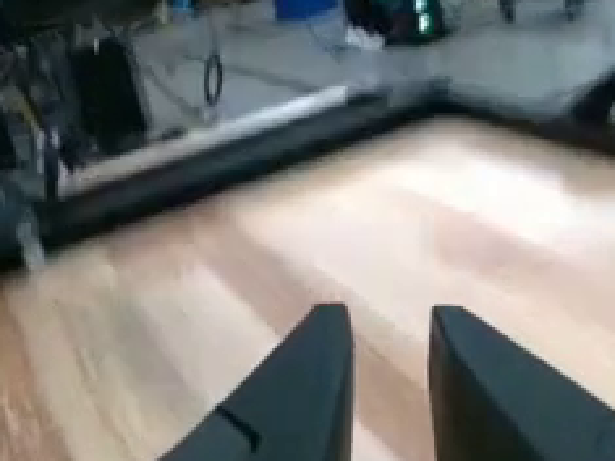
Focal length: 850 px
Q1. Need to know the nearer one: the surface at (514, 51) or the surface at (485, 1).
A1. the surface at (514, 51)

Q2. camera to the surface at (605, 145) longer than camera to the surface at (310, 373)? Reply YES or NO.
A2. YES

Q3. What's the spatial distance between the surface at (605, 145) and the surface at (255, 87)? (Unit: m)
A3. approximately 4.41 metres

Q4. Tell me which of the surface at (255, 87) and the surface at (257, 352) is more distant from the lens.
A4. the surface at (255, 87)

